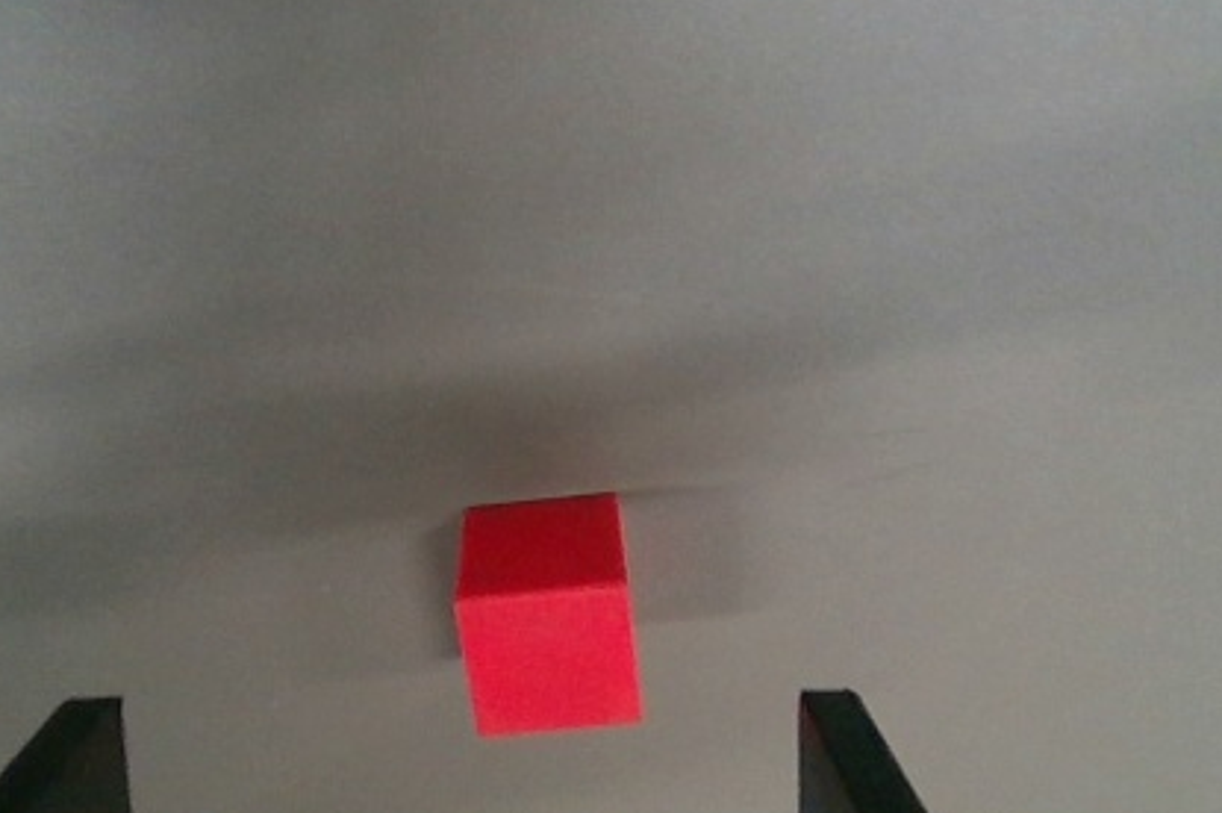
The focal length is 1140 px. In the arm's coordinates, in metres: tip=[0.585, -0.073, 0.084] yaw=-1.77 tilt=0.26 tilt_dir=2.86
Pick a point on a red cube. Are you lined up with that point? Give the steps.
Red cube: at (543, 593)
Going straight down, the gripper lands at: (494, 415)
Gap right in the picture ≈ 0.011 m
Gap up in the picture ≈ -0.023 m
Picture right, in the arm's axes = (cos(yaw), sin(yaw)) = (cos(-1.77), sin(-1.77)) = (-0.198, -0.980)
Picture up, in the arm's axes = (-sin(yaw), cos(yaw)) = (0.980, -0.198)
Move = gap right × picture right + gap up × picture up = 0.011 × (-0.198, -0.980) + (-0.023) × (0.980, -0.198) = (-0.025, -0.006) m
Goal = tip + move = (0.585, -0.073) + (-0.025, -0.006) = (0.560, -0.079) m
Length of the move = √((-0.025)² + (-0.006)²) = 0.026 m
Lined up (within 0.02 m)? 0.026 ≥ 0.02, so no
